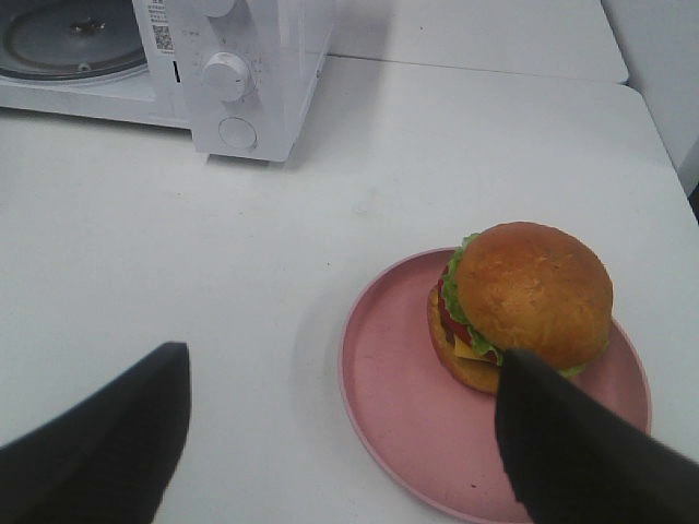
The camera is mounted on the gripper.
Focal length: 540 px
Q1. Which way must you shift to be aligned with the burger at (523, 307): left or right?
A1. Right.

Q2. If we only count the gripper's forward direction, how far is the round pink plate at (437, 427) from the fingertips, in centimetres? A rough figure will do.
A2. About 19 centimetres.

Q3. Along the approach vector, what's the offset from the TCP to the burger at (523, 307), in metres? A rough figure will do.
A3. About 0.17 metres.

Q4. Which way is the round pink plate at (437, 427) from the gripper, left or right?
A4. Right.

